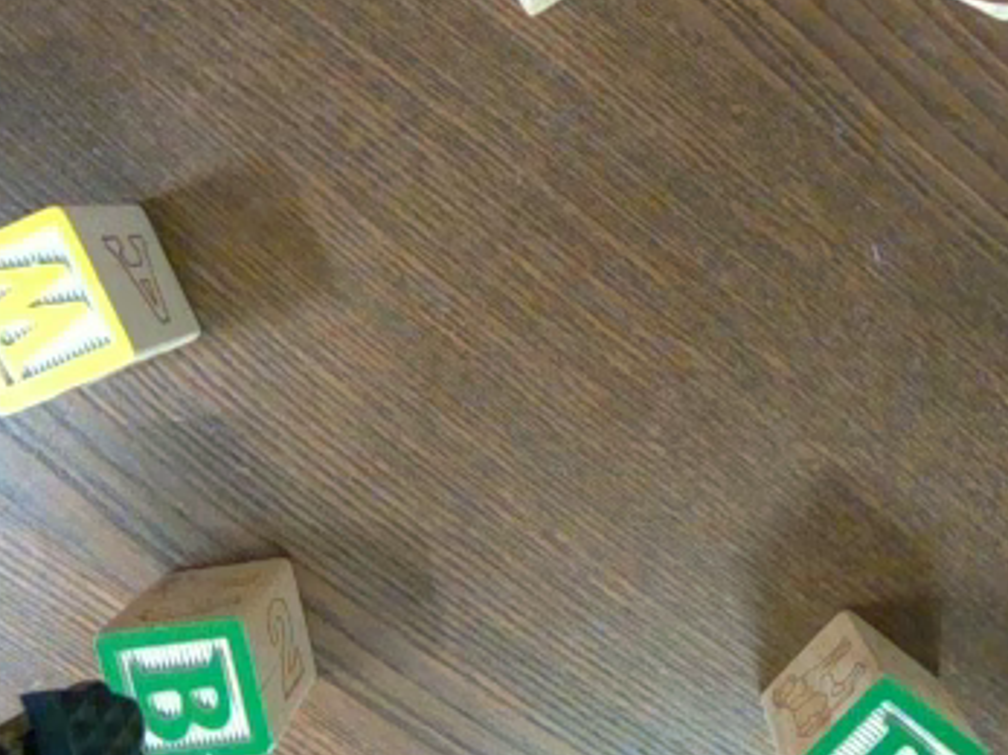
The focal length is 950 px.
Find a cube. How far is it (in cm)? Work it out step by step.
Location: (59, 297)
Opposite edges: (23, 221), (93, 378)
Span in pixels = √((93 - 23)² + (378 - 221)²) = 172 px
Actual span ≈ 3.0 cm
Depth = focal length × actual span / span in pixels = 950 × 3.0 / 172 = 16.6 cm
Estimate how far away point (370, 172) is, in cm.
19.3
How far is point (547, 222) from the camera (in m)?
0.195
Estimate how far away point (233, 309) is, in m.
0.199
